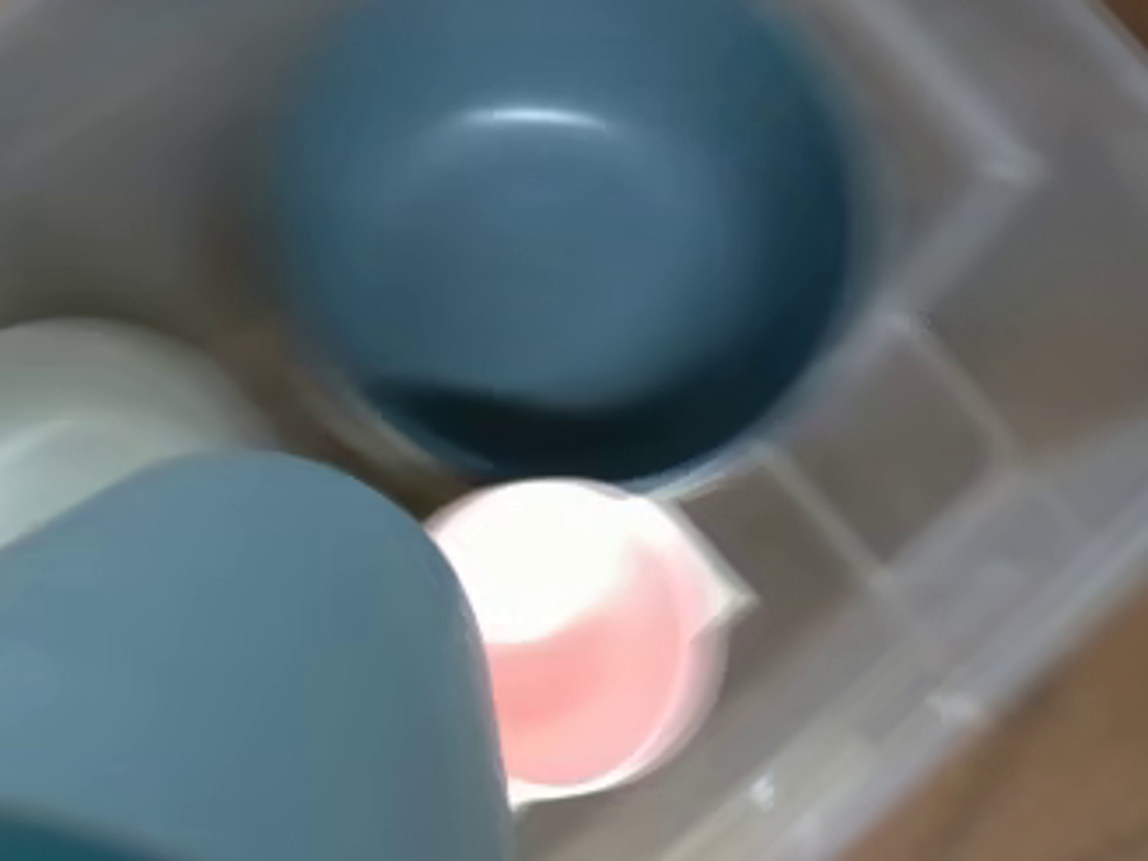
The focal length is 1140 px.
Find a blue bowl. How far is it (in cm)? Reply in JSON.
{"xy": [568, 194], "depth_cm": 37.8}
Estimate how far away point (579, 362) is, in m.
0.372
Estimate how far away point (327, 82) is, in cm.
34.1
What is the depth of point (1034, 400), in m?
0.418
